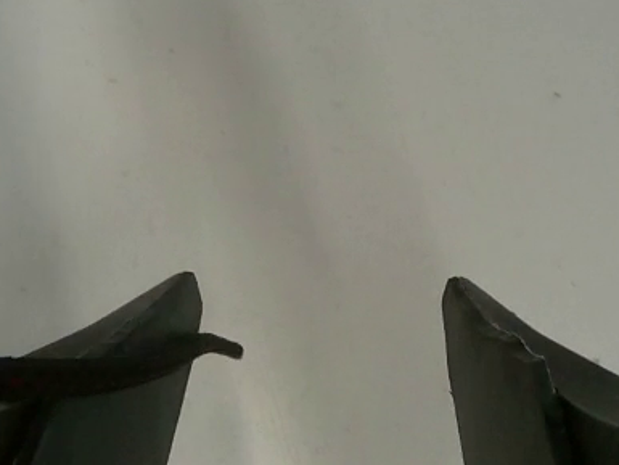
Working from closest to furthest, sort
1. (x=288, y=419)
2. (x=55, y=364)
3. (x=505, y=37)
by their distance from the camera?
(x=55, y=364) → (x=288, y=419) → (x=505, y=37)

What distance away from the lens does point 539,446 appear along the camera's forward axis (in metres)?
0.078

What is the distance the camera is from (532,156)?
45.9cm

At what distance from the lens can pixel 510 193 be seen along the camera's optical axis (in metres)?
0.446

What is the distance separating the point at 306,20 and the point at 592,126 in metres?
0.236

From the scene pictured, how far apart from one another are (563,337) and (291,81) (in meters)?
0.257

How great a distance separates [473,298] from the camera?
0.126 metres

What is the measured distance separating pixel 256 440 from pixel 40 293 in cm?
14.9

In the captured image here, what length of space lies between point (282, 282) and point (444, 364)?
11.6cm

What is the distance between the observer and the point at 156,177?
15.85 inches

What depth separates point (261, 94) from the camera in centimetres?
43.4

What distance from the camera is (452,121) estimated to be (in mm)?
456

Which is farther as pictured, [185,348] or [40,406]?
[185,348]

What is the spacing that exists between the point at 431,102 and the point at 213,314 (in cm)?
22.0

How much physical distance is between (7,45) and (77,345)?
37.3 centimetres

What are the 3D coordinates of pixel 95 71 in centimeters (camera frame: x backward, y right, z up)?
(-41.7, -13.9, 10.5)

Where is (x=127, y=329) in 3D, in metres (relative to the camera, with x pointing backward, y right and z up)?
(-0.109, -0.031, -0.016)

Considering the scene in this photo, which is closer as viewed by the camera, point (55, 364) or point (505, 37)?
point (55, 364)

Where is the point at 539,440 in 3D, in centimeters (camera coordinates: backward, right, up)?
(-7.8, 2.9, -2.6)

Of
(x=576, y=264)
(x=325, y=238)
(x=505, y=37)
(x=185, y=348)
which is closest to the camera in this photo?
(x=185, y=348)

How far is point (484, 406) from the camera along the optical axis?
0.109 meters

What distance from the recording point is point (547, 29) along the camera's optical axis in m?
0.499
